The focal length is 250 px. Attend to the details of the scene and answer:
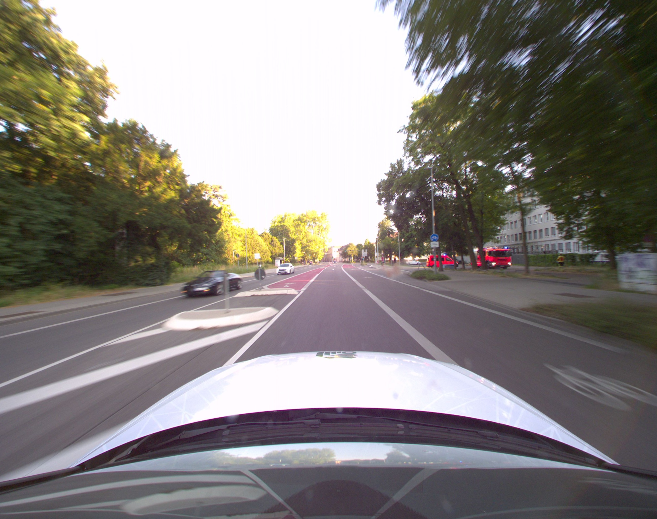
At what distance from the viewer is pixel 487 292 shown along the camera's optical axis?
10963 millimetres

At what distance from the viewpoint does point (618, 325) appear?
450 centimetres

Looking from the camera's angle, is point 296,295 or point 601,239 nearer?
point 296,295

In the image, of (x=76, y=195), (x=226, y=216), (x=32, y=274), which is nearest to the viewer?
(x=32, y=274)

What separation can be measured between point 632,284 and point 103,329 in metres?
17.4

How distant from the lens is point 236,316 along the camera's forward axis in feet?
20.3

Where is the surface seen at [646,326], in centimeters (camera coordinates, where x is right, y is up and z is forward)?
(509, -109, 399)

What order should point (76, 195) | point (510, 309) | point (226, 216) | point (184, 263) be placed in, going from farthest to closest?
point (226, 216) → point (184, 263) → point (76, 195) → point (510, 309)

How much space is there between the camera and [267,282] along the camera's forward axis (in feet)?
64.9

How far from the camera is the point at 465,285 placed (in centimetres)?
1391

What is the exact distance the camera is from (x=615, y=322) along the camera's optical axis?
183 inches

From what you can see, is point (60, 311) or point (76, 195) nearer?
point (60, 311)

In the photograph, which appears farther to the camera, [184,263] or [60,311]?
[184,263]

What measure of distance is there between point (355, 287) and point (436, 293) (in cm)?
430

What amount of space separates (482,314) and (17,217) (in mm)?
20802

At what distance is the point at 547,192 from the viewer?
6576 mm

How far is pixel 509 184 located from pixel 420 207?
2255 centimetres

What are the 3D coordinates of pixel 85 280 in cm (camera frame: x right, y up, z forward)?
(-2062, -185, 2047)

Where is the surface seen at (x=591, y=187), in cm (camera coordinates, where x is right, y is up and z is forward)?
(518, 138, 492)

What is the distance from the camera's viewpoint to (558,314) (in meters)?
6.06

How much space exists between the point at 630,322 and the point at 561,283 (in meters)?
10.4

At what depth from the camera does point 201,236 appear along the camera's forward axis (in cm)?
1808

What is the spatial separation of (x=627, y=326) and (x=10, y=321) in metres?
16.1
